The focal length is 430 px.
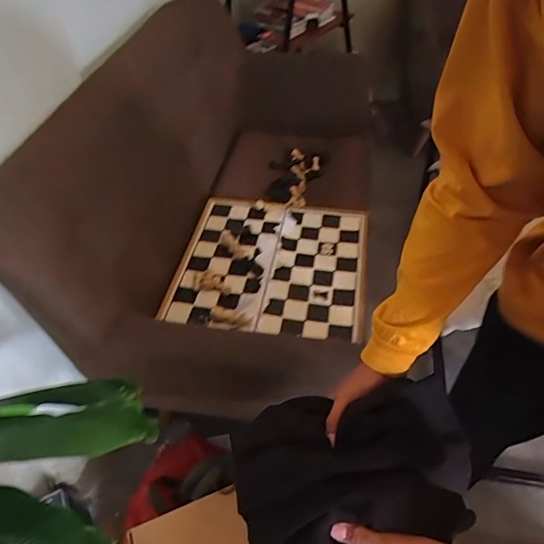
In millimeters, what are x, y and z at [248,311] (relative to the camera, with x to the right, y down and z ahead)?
(-57, 95, 1030)

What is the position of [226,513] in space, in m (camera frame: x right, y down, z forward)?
(-0.095, 0.505, 0.895)

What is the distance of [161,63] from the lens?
1.248m

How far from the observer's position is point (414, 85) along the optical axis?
2099 mm

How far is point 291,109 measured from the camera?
5.793ft

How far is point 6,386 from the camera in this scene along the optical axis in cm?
90.8

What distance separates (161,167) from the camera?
1406 mm

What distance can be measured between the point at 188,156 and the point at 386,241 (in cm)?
101.0

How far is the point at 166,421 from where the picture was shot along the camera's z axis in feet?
4.137

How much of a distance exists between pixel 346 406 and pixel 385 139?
183.2 centimetres

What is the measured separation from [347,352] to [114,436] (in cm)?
43.6

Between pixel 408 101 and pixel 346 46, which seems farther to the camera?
pixel 408 101

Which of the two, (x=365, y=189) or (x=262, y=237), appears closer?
(x=262, y=237)

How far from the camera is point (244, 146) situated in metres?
1.588

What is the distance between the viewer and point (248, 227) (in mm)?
1231

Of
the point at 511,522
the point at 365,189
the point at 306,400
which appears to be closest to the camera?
the point at 306,400

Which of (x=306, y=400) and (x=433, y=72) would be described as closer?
(x=306, y=400)

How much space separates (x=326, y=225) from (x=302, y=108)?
80.4cm

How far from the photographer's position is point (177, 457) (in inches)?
48.37

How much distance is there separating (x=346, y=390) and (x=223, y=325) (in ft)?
1.696

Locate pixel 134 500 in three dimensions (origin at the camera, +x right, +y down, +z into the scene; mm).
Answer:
(-346, 576, 1081)

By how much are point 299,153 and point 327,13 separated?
75.6 centimetres

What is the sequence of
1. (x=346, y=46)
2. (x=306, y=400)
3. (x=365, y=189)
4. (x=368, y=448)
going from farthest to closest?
(x=346, y=46) → (x=365, y=189) → (x=306, y=400) → (x=368, y=448)
